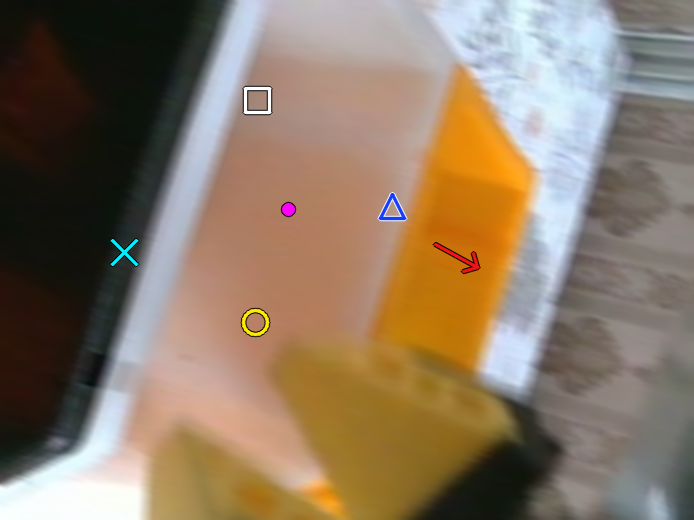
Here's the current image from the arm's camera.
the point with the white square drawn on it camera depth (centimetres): 31.7
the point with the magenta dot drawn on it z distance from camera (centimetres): 30.6
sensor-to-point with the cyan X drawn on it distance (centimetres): 18.4
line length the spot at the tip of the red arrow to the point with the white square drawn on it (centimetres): 13.3
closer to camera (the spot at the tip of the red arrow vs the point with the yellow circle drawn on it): point with the yellow circle drawn on it
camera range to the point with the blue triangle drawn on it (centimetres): 29.8
